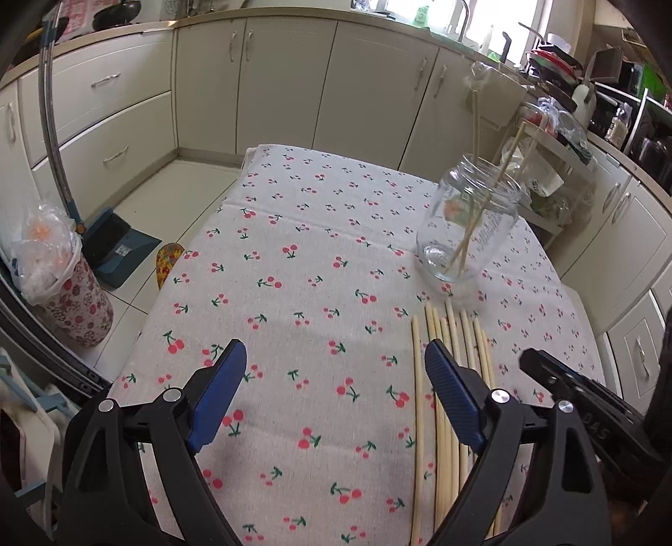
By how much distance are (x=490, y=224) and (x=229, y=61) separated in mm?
1155

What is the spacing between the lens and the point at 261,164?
33.3cm

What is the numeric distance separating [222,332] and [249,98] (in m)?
1.088

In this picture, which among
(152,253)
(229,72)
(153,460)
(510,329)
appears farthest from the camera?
(229,72)

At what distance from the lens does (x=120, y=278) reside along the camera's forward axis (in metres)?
0.602

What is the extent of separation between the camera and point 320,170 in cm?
35.3

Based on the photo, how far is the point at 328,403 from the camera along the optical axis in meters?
0.152

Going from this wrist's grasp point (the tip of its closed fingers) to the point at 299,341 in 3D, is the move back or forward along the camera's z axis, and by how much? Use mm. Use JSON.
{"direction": "forward", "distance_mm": 48}

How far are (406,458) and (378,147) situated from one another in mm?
1044

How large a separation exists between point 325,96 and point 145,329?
39.54 inches

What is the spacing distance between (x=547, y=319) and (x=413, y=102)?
0.880 meters

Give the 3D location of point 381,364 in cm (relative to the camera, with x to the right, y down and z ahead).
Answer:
(3.4, 6.7, 17.9)

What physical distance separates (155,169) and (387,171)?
119.4 centimetres

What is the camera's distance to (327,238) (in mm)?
259

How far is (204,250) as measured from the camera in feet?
0.698

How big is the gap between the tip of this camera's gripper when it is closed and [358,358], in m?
0.058

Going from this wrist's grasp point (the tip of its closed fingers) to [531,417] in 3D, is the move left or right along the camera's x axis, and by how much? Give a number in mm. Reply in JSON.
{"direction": "right", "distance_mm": 66}

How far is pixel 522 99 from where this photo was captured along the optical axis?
54.3cm

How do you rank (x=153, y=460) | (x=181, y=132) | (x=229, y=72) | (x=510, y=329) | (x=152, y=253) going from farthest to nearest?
(x=181, y=132), (x=229, y=72), (x=152, y=253), (x=510, y=329), (x=153, y=460)

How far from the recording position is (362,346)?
187mm

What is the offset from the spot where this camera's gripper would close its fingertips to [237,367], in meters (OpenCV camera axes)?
(-0.042, 0.007, -0.027)

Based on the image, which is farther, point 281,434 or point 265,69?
point 265,69

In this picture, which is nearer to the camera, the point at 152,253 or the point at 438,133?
the point at 152,253

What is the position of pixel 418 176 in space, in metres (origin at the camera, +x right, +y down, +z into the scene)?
(0.355, -0.409, 0.999)

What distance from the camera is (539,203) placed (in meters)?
0.681

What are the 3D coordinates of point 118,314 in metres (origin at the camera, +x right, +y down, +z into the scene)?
(-0.623, 0.120, 0.548)

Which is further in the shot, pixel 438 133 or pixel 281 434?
pixel 438 133
